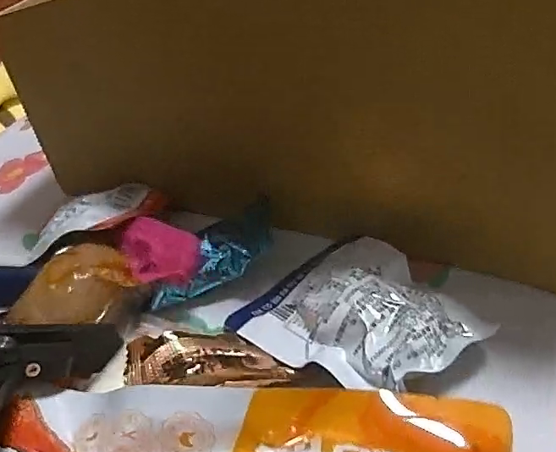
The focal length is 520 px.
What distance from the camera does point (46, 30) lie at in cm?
21.8

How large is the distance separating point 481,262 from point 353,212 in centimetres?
5.6

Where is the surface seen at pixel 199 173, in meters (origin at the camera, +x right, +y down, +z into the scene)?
(-0.036, -0.025, 0.241)

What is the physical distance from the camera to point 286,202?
228mm

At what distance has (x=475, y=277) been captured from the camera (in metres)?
0.20

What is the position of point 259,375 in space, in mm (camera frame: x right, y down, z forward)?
(-6, 46, 158)

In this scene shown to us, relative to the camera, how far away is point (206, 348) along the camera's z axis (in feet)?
0.54

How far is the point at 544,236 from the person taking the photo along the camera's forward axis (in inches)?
6.83

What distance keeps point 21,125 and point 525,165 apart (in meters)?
0.42

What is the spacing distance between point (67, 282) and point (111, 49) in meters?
0.10

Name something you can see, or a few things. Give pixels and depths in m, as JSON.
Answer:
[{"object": "brown snack", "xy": [80, 291], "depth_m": 0.183}, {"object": "open cardboard box", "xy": [368, 105], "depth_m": 0.178}]

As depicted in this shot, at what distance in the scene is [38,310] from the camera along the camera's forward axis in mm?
178

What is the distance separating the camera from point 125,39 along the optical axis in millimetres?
203

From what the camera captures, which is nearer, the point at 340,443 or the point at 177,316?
the point at 340,443

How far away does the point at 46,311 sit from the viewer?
178mm

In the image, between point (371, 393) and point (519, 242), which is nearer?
point (371, 393)

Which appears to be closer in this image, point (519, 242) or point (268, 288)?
point (519, 242)

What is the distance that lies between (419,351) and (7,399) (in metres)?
0.13
